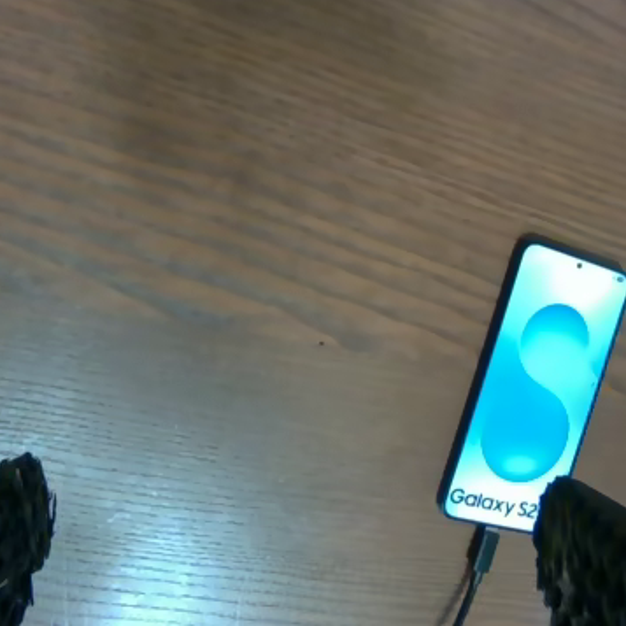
TCP lateral offset to the phone near <539, 381>:
136 mm right
end effector advance needed to reach the phone near <539, 381>:
194 mm
